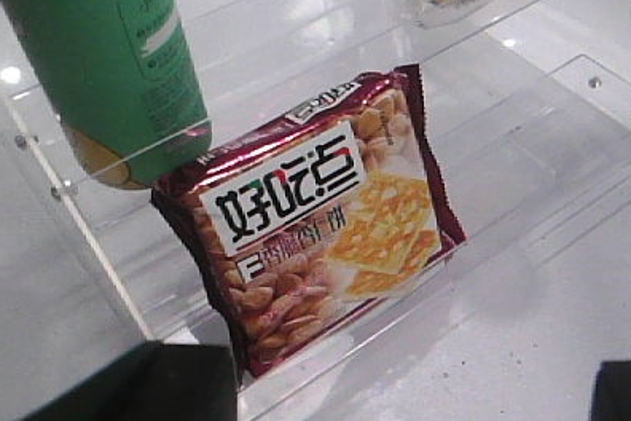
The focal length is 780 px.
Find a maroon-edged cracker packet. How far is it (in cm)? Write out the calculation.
Location: (313, 219)
Endpoints: (203, 279), (434, 158)
Span in pixels = sqrt((434 - 203)**2 + (279 - 158)**2) = 261 px
Physical span ~ 13.6 cm
Distance from the camera = focal length * physical span / span in pixels = 780 * 13.6 / 261 = 40.6 cm
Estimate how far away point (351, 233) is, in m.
0.400
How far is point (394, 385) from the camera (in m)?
0.424
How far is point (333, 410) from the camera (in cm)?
41.5
